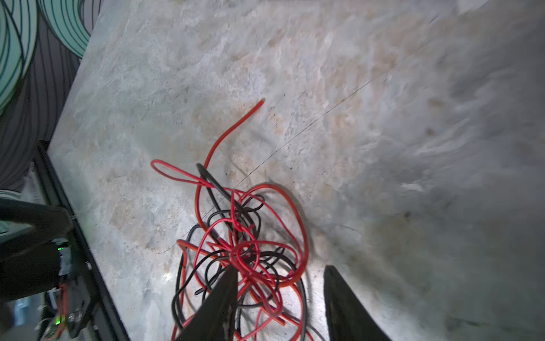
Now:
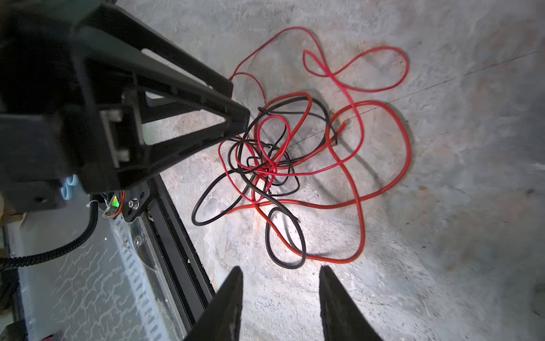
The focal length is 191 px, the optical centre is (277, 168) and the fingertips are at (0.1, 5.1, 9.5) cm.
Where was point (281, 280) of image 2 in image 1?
out of view
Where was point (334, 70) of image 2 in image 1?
[225, 134]
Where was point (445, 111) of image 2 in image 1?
[318, 151]
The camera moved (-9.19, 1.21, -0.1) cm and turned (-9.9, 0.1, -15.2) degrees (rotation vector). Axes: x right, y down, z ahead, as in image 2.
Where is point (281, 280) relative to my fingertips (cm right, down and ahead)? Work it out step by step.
In image 1: out of view, so can't triangulate
Estimated depth: about 18.7 cm
Right of the camera: about 0.4 cm
Down from the camera: about 10.2 cm
Offset = (right, down, depth) - fingertips = (0.4, 10.2, 18.7) - (0.1, 5.1, 9.5) = (0.3, 5.1, 9.2) cm
Would the fingertips close on that exact spot? no
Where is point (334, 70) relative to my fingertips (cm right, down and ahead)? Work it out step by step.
In image 1: (225, 134)
Lens distortion: small
Without the rotation = (225, 134) rotated by (9.9, -0.1, 15.2) degrees = (238, 85)
Disparity in x = 238 - 334 = -96 px
Pixels from centre = 238 - 277 = -39 px
Depth = (focal length * move right - pixels from centre * move ahead) / disparity = (191 * (-9.19) - (-39) * (-0.1)) / (-96) = (-1755.29 - 3.9) / (-96) = -1759.19 / (-96) = 18.3 cm
Right of the camera: about 5.5 cm
Down from the camera: about -8.8 cm
Offset = (right, down, depth) - fingertips = (5.5, -8.8, 18.3) - (0.1, 5.1, 9.5) = (5.4, -13.9, 8.8) cm
Would the fingertips close on that exact spot? no
